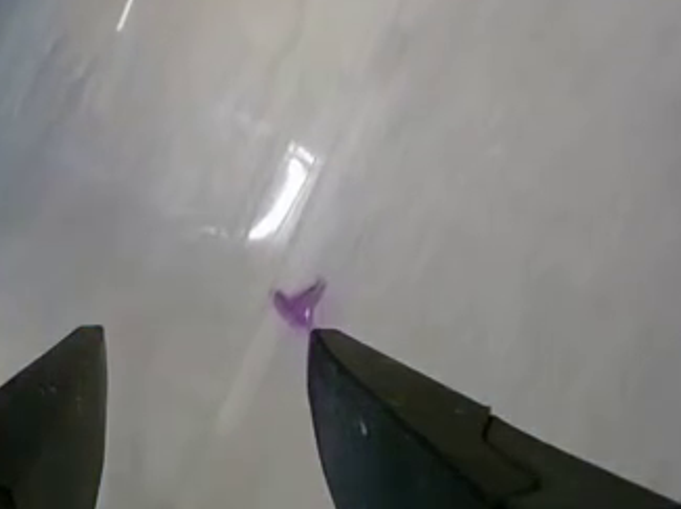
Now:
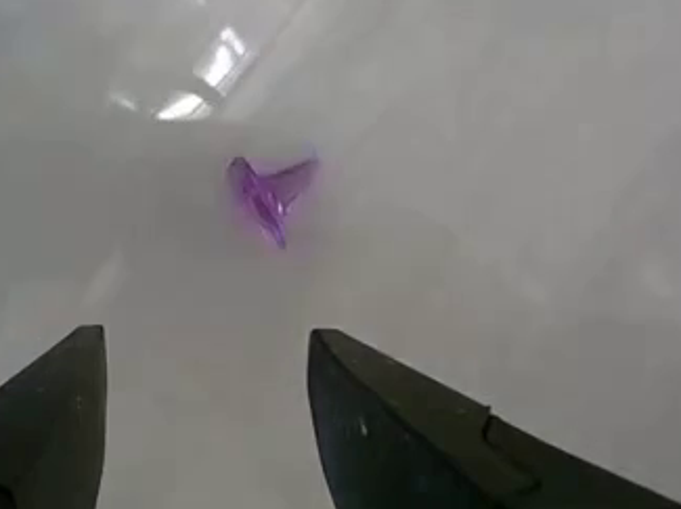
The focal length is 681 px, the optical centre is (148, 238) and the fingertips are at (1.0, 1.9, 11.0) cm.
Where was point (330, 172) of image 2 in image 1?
[335, 286]
